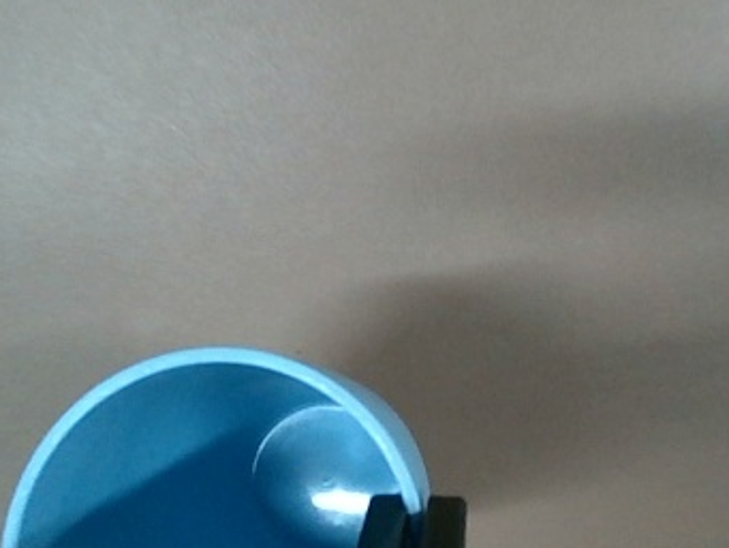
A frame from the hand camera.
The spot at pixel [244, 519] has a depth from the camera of 0.24 m.
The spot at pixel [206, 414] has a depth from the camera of 0.22 m.
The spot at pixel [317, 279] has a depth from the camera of 0.28 m.
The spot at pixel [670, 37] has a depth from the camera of 0.25 m.
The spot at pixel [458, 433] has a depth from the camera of 0.28 m.
